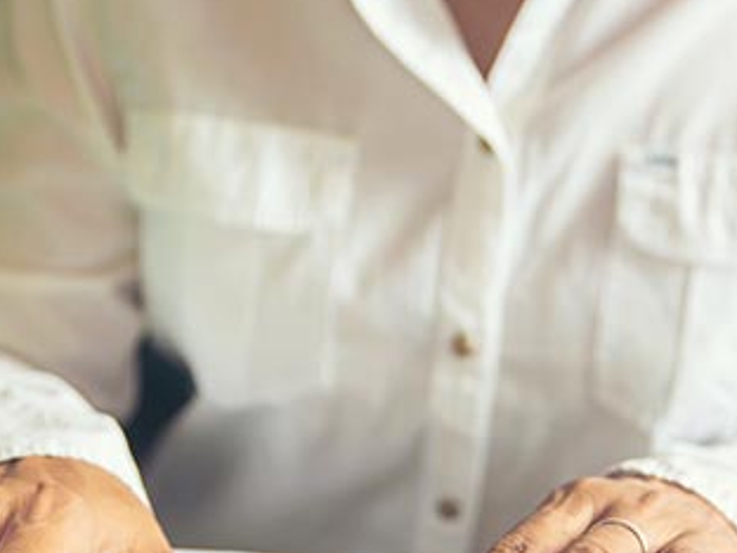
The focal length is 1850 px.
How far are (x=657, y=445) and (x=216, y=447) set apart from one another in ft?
0.95

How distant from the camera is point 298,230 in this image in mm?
1114

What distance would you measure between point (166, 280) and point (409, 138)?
0.18 m

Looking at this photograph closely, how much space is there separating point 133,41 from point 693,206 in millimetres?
354

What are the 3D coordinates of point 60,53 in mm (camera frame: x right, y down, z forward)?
(-191, -138, 1158)

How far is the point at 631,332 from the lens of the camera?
109 cm

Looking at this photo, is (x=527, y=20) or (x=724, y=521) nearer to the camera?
(x=724, y=521)

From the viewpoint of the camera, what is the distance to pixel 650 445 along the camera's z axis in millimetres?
1097

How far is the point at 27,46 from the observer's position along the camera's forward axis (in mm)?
1168

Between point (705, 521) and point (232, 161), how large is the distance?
0.43m

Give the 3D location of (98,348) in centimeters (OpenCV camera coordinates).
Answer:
(-17, 5, 117)

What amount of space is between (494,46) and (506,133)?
59 millimetres

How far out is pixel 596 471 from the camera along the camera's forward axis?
1.11 metres

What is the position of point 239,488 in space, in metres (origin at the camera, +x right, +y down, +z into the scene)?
(-0.08, 0.14, 1.19)

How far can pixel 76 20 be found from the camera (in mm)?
1160

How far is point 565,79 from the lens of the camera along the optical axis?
1081 mm

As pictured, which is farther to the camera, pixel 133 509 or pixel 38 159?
pixel 38 159

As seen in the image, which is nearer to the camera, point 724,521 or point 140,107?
point 724,521

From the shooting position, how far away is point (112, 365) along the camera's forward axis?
119 cm

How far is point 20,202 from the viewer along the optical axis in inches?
45.6

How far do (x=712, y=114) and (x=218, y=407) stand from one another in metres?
0.36
